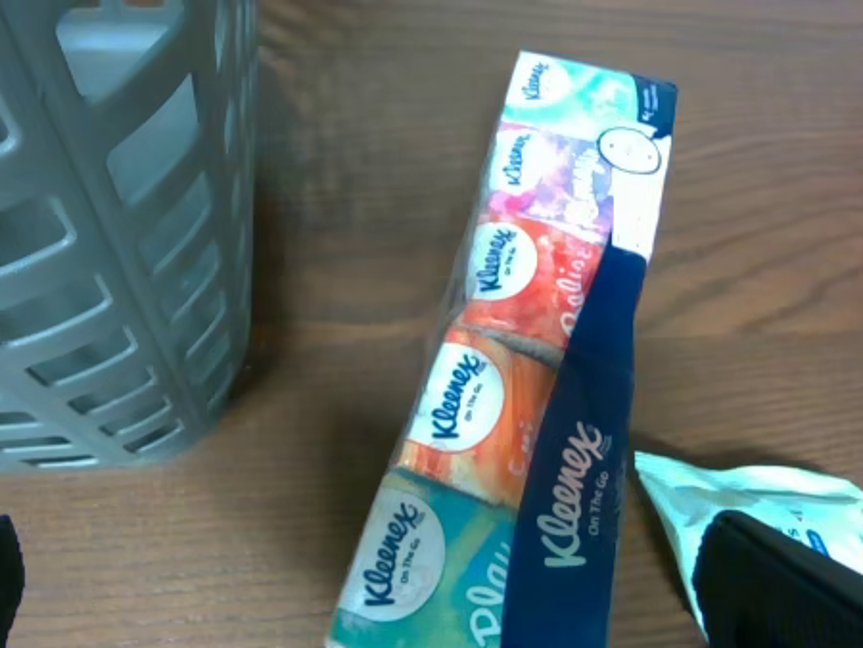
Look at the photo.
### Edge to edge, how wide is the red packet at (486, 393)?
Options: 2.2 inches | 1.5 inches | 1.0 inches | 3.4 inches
1.5 inches

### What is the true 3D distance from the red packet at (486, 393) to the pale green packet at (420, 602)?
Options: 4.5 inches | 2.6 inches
2.6 inches

